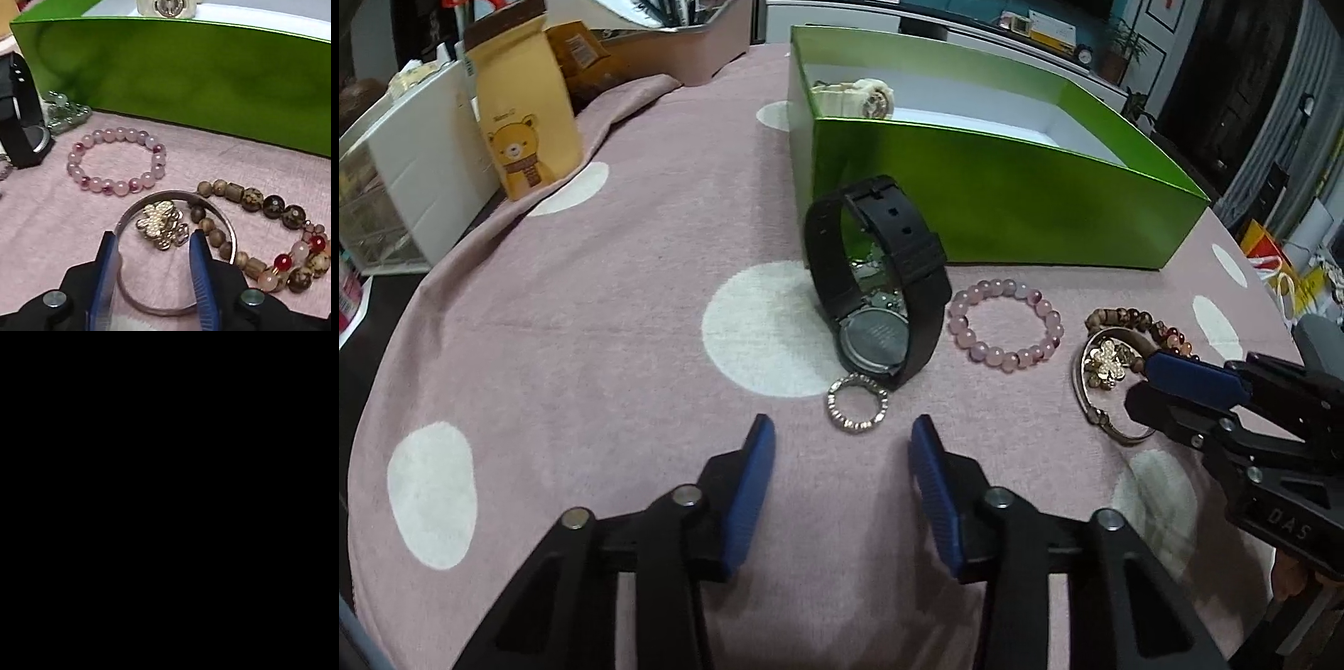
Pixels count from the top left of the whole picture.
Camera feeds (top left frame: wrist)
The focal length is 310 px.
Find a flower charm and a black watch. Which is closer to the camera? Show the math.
Flower charm: pixel (174, 227), depth ≈ 14.5 cm
Black watch: pixel (16, 116), depth ≈ 16.6 cm
Comparison: 14.5 < 16.6
Closer to the camera: flower charm
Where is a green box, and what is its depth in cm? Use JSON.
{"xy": [234, 91], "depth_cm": 15.7}
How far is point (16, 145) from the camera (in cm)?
17.8
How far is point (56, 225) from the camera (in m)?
0.161
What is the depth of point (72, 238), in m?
0.155
